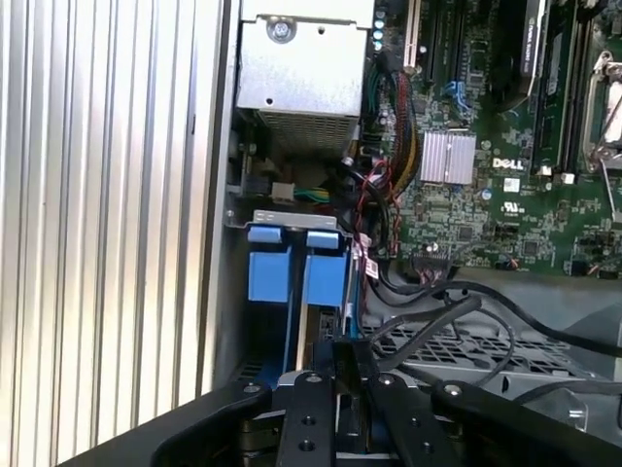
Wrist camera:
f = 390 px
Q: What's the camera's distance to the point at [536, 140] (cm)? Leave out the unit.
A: 32.4
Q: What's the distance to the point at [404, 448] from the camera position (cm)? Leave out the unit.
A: 7.9
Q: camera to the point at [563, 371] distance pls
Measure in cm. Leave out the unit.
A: 26.9
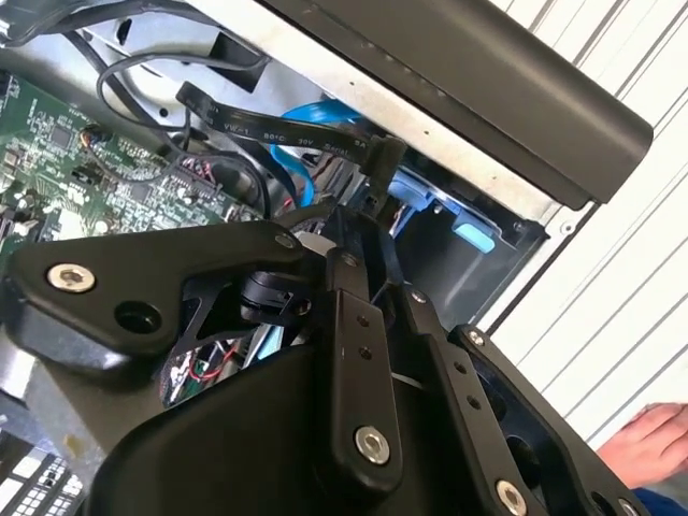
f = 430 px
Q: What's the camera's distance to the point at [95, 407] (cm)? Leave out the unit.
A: 6.4
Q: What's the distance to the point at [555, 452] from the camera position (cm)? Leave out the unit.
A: 8.7
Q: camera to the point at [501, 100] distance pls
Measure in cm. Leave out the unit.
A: 13.2
